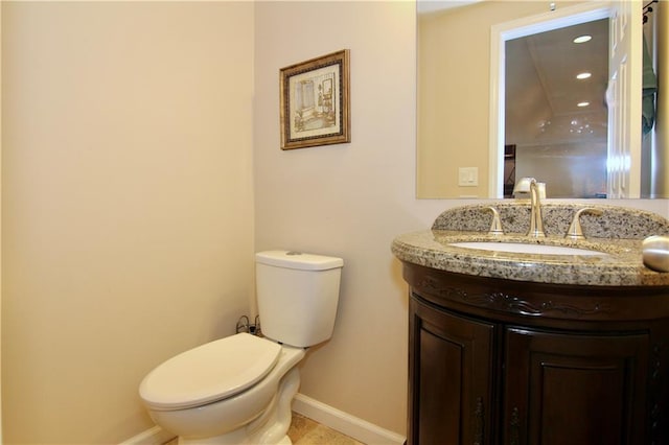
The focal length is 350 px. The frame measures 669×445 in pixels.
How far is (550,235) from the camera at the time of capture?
107cm

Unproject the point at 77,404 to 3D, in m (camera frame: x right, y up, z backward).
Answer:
(-0.93, -0.66, -1.28)

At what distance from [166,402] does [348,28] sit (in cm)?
153

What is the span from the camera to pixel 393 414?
4.69 ft

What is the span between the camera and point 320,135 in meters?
1.59

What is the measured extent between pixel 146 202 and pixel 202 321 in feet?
2.00

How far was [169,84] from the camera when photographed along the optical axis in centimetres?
152

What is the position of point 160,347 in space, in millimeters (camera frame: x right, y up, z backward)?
(-749, -537, -1512)

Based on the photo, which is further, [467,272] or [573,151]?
[573,151]

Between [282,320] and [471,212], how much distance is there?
0.87 meters

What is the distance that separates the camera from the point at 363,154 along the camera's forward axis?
1481 mm

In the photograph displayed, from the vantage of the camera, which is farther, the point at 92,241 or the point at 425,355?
the point at 92,241

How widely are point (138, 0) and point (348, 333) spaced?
1629 millimetres

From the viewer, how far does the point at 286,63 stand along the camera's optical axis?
1.73 metres

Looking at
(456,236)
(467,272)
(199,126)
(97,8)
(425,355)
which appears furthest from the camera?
(199,126)

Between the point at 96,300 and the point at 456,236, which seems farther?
the point at 96,300

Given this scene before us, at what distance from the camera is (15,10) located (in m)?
1.12

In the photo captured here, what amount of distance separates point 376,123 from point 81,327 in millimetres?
1358

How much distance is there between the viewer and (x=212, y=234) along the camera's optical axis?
1700 millimetres

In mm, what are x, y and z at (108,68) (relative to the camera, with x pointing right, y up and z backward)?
(-856, 583, -1329)

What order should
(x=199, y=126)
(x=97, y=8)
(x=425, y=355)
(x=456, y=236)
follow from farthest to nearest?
1. (x=199, y=126)
2. (x=97, y=8)
3. (x=456, y=236)
4. (x=425, y=355)

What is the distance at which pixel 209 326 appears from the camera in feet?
5.57

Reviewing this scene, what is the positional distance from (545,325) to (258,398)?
35.7 inches
